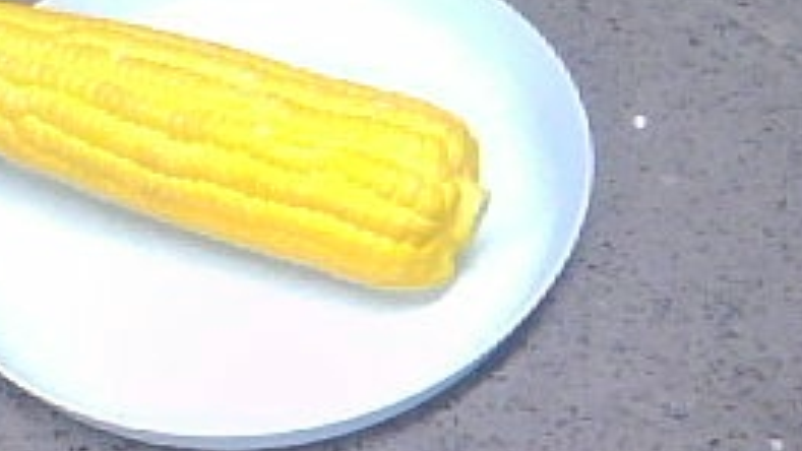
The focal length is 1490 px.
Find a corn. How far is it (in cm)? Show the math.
Pixel: (343, 178)
Endpoints: (134, 205), (185, 39)
Apparent span = √((185 − 134)² + (205 − 39)²) = 174 px
Real span ≈ 4.3 cm
Distance from the camera = focal length × real span ÷ apparent span = 1490 × 4.3 ÷ 174 = 36.8 cm
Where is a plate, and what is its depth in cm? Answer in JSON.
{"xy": [150, 330], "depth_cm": 38.6}
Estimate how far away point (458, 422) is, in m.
0.37
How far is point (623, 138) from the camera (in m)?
0.42
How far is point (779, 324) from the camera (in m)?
0.38
